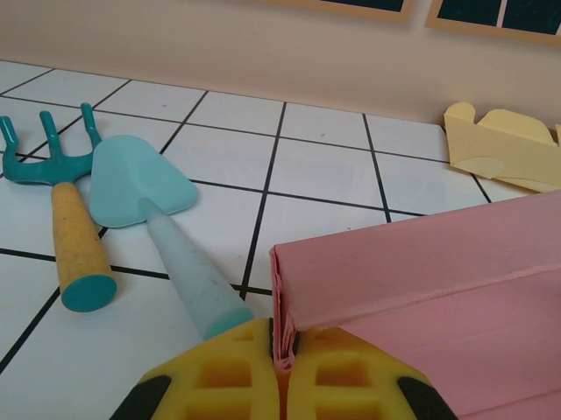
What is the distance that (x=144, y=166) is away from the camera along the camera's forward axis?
26.2 cm

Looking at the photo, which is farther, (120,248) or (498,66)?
(498,66)

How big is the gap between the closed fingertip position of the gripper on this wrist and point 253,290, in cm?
11.3

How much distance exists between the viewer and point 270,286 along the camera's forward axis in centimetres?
20.8

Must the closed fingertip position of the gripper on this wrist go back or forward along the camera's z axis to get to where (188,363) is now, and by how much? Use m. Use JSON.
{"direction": "back", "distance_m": 0.026}

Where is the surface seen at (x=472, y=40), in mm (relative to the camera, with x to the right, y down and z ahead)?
(231, -205, 411)

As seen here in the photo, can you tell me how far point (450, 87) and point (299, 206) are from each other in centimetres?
31.0

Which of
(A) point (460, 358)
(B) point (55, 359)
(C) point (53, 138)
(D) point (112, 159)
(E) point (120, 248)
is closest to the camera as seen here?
(A) point (460, 358)

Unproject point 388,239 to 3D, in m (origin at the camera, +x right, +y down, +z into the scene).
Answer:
(0.031, 0.008, 0.099)

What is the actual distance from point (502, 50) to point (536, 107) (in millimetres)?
95

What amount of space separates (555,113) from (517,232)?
1.563 ft

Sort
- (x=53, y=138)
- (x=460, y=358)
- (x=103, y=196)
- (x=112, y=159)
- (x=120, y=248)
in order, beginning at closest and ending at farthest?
(x=460, y=358) < (x=120, y=248) < (x=103, y=196) < (x=112, y=159) < (x=53, y=138)

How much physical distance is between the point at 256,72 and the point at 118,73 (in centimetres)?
19.2

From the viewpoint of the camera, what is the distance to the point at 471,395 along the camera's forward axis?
0.483 ft

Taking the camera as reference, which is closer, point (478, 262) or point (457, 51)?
point (478, 262)

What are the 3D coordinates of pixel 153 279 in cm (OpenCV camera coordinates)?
(-7.3, 4.0, 20.2)

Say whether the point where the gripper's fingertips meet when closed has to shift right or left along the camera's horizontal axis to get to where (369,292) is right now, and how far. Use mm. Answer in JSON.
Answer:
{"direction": "right", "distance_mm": 19}

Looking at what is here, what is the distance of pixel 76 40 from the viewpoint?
1.493 feet

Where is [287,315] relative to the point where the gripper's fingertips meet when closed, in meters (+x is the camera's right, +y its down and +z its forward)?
(0.001, -0.011, -0.015)

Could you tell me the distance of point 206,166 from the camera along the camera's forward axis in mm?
302

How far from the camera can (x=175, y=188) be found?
25.6 centimetres

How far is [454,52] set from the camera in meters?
0.42

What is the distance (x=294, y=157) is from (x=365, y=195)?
0.08m

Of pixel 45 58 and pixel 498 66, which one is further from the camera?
pixel 45 58

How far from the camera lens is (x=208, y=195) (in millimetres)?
271

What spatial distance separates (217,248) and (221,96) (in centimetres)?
26.3

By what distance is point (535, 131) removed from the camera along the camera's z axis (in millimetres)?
431
